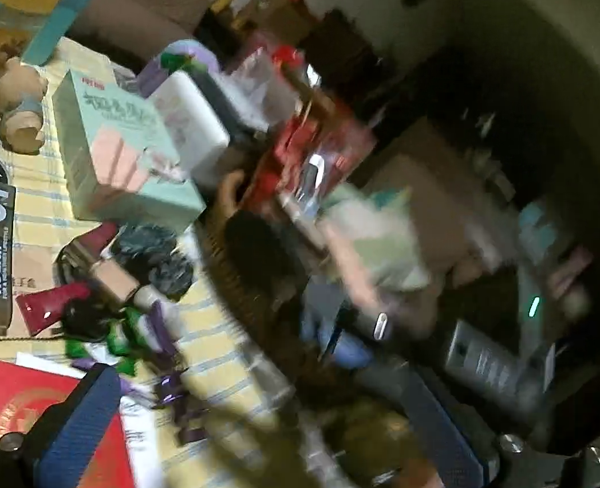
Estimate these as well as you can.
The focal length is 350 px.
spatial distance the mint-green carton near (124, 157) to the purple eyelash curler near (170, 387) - 8.3 inches.
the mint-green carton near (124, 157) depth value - 11.6 inches.
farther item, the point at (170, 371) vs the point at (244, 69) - The point at (244, 69).
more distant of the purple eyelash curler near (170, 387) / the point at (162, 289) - The point at (162, 289).
